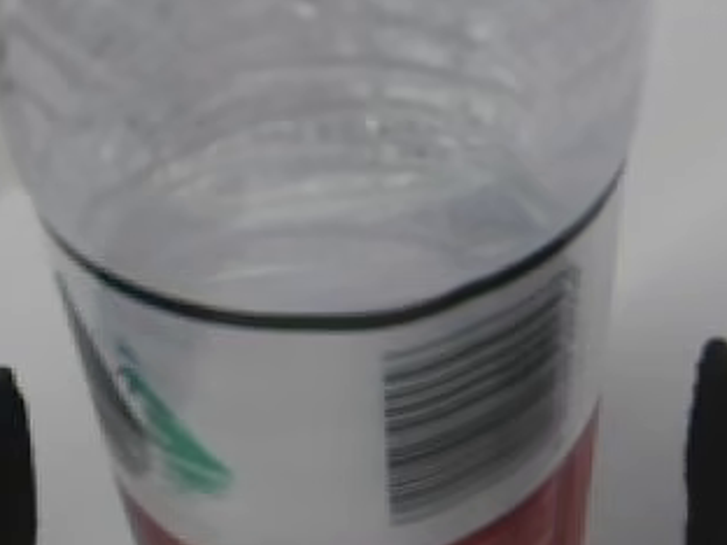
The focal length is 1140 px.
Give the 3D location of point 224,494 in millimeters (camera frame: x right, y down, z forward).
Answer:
(-13, 22, 113)

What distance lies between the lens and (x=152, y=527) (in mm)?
128

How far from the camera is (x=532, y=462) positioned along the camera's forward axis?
0.119 m

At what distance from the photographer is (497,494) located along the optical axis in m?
0.118

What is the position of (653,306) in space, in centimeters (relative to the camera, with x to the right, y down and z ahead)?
(6.7, 0.8, 26.6)

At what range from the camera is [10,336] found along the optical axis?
269 millimetres

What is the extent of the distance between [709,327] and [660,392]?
0.024 meters

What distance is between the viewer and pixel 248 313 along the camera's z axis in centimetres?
9.4

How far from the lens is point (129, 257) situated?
9.9 centimetres

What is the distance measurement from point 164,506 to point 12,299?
0.562 feet

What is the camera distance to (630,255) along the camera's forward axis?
0.279 meters

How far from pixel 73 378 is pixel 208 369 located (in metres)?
0.166

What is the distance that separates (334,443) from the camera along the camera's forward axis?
0.105 m

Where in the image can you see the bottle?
[322,259]
